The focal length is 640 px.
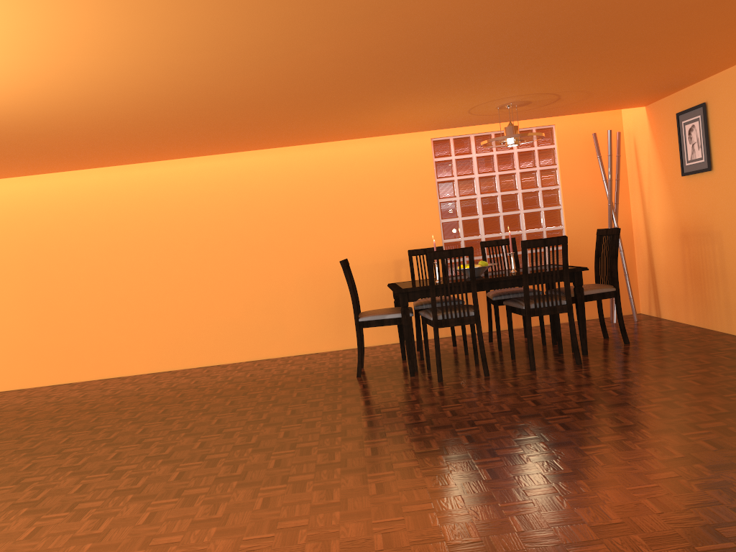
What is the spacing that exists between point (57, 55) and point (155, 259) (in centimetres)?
321

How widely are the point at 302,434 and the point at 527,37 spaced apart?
2.12 m

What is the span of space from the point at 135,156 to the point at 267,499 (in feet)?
10.3

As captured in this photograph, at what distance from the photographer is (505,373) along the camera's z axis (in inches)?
154

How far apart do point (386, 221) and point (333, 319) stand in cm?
96

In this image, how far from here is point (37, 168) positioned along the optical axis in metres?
4.66

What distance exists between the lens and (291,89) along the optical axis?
3.24 metres

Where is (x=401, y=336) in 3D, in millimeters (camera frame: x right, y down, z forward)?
(246, 448, 4699)

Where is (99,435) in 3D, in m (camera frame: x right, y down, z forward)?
(-1.51, 0.89, 3.58)

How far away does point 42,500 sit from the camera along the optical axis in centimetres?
263

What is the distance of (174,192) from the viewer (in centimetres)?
540

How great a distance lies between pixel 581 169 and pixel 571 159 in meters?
0.12

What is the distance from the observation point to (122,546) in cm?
210

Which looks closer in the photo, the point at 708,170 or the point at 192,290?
the point at 708,170

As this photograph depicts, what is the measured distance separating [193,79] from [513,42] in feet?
4.73

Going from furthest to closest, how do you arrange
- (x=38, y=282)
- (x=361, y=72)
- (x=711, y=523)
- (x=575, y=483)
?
1. (x=38, y=282)
2. (x=361, y=72)
3. (x=575, y=483)
4. (x=711, y=523)

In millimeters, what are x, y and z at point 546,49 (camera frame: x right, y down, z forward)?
(856, -1083, 3054)

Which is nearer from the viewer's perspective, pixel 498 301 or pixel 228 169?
pixel 498 301

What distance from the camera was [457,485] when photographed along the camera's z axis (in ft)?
7.48

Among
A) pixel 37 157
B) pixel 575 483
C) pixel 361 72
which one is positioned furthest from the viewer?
pixel 37 157

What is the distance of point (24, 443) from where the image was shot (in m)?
3.58

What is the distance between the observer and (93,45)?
7.50 ft

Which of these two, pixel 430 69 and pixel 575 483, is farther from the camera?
pixel 430 69
